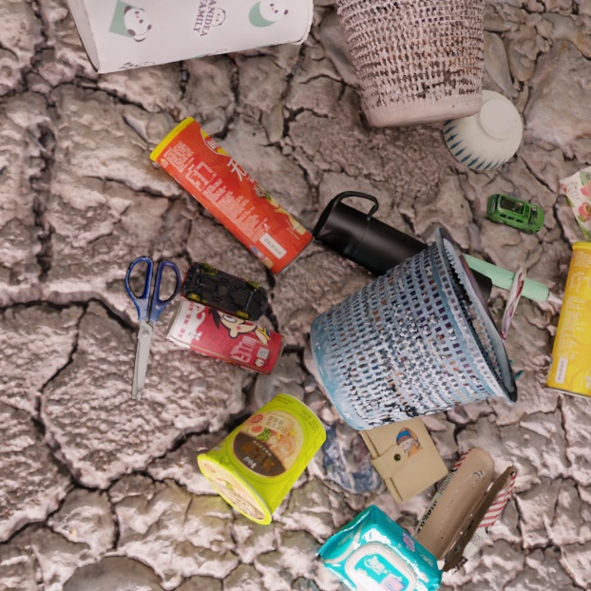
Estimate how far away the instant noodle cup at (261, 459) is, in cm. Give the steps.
Edges: (224, 499), (315, 414)
True size parallel to the image plane ≈ 14.6 cm
Size in the image = √((315 - 224)² + (499 - 414)²) = 125 px
Focal length ≈ 870 px
Distance from the camera = focal length · true size / size in the image = 870 · 14.6 / 125 = 101.6 cm
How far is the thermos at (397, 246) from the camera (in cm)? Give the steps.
Edges: (327, 203), (487, 296)
True size parallel to the image plane ≈ 24.4 cm
Size in the image = √((487 - 327)² + (296 - 203)²) = 185 px
Distance from the camera = focal length · true size / size in the image = 870 · 24.4 / 185 = 114.7 cm
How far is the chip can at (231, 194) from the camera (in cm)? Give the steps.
Edges: (167, 134), (295, 259)
True size parallel to the image plane ≈ 22.1 cm
Size in the image = √((295 - 167)² + (259 - 134)²) = 179 px
Distance from the camera = focal length · true size / size in the image = 870 · 22.1 / 179 = 107.4 cm
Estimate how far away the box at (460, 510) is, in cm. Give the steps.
Edges: (509, 466), (447, 573)
True size parallel to the image plane ≈ 15.9 cm
Size in the image = √((509 - 447)² + (573 - 466)²) = 124 px
Distance from the camera = focal length · true size / size in the image = 870 · 15.9 / 124 = 111.6 cm
